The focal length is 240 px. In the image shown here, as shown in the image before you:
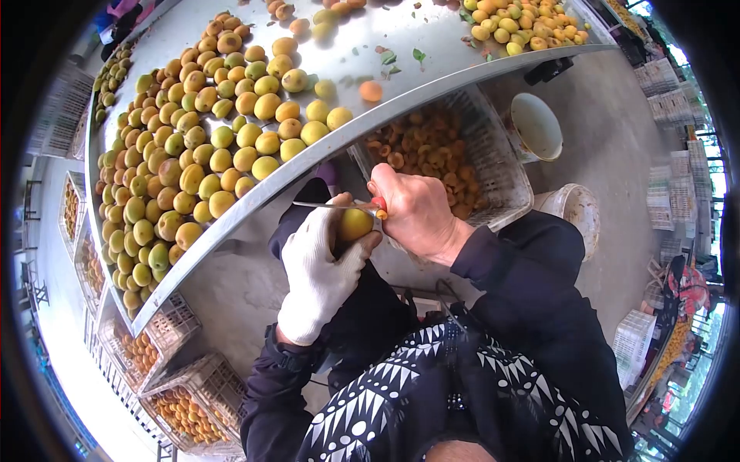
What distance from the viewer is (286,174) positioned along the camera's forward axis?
0.273 metres

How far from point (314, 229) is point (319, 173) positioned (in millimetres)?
539

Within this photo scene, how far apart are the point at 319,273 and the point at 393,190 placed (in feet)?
0.340

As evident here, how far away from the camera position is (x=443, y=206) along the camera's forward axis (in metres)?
0.250

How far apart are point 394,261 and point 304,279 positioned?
556 millimetres

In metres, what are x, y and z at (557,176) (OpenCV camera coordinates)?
(0.704, -0.273, 0.711)

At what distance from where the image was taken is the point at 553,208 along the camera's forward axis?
565 millimetres

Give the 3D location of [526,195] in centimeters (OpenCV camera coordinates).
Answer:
(37.1, -12.7, 50.8)

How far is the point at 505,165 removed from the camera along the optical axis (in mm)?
532

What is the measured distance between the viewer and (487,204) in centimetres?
70.0

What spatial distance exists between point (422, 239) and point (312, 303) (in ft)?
0.421

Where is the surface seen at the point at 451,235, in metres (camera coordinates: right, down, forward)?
(0.079, -0.011, 0.249)

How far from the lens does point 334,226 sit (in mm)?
219

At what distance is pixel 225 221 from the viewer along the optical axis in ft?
0.884

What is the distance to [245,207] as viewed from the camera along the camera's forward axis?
0.891ft

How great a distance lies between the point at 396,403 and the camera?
19.5 centimetres

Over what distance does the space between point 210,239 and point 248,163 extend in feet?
0.393

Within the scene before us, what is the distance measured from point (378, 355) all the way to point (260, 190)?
1.115ft
